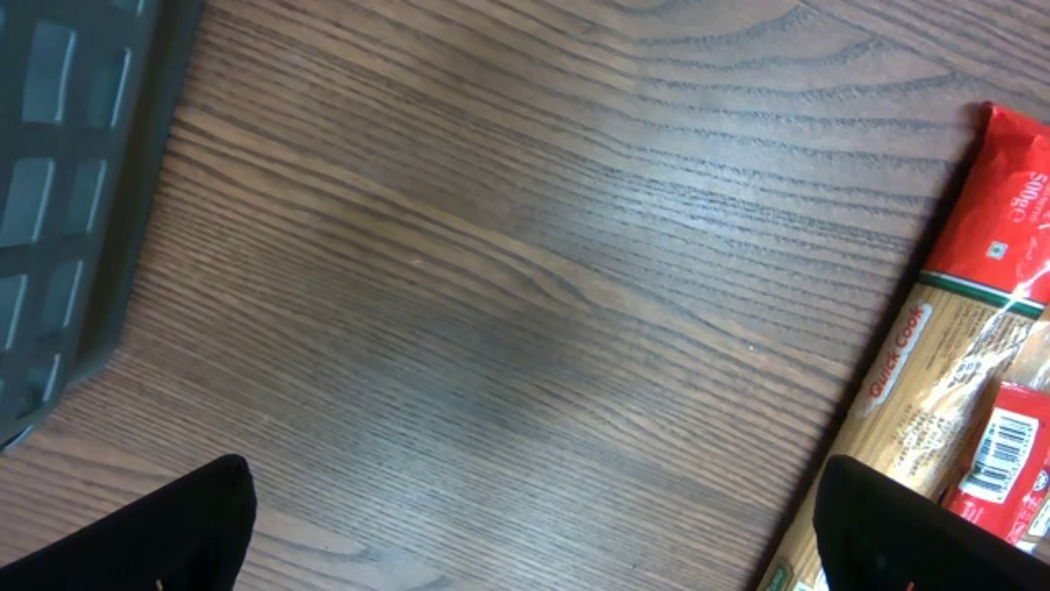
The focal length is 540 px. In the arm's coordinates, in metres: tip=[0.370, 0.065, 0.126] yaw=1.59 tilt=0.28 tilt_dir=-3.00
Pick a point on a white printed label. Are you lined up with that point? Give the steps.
White printed label: at (1008, 437)
Spot straight below the gripper: (535, 322)
Offset right in the picture: about 0.167 m
Offset up in the picture: about -0.030 m
Picture right, in the arm's axes = (cos(yaw), sin(yaw)) = (cos(1.59), sin(1.59)) = (-0.019, 1.000)
Picture up, in the arm's axes = (-sin(yaw), cos(yaw)) = (-1.000, -0.019)
Move = offset right * picture right + offset up * picture up = 0.167 * (-0.019, 1.000) + (-0.030) * (-1.000, -0.019) = (0.027, 0.168) m
Target = tip + move = (0.370, 0.065) + (0.027, 0.168) = (0.397, 0.233) m
Length of the move = sqrt(0.027^2 + 0.168^2) = 0.170 m
Lined up (within 0.02 m)? 0.170 >= 0.02, so no
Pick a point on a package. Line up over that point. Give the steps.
Package: at (978, 297)
Spot straight below the gripper: (535, 322)
Offset right in the picture: about 0.165 m
Offset up in the picture: about 0.017 m
Picture right, in the arm's axes = (cos(yaw), sin(yaw)) = (cos(1.59), sin(1.59)) = (-0.019, 1.000)
Picture up, in the arm's axes = (-sin(yaw), cos(yaw)) = (-1.000, -0.019)
Move = offset right * picture right + offset up * picture up = 0.165 * (-0.019, 1.000) + 0.017 * (-1.000, -0.019) = (-0.020, 0.165) m
Target = tip + move = (0.370, 0.065) + (-0.020, 0.165) = (0.350, 0.230) m
Length of the move = sqrt((-0.020)^2 + 0.165^2) = 0.166 m
Lined up before the move (within 0.02 m)? 0.166 >= 0.02, so no
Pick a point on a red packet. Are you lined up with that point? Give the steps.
Red packet: at (996, 494)
Spot straight below the gripper: (535, 322)
Offset right in the picture: about 0.166 m
Offset up in the picture: about -0.051 m
Picture right, in the arm's axes = (cos(yaw), sin(yaw)) = (cos(1.59), sin(1.59)) = (-0.019, 1.000)
Picture up, in the arm's axes = (-sin(yaw), cos(yaw)) = (-1.000, -0.019)
Move = offset right * picture right + offset up * picture up = 0.166 * (-0.019, 1.000) + (-0.051) * (-1.000, -0.019) = (0.048, 0.167) m
Target = tip + move = (0.370, 0.065) + (0.048, 0.167) = (0.418, 0.232) m
Length of the move = sqrt(0.048^2 + 0.167^2) = 0.174 m
Lined up (within 0.02 m)? 0.174 >= 0.02, so no
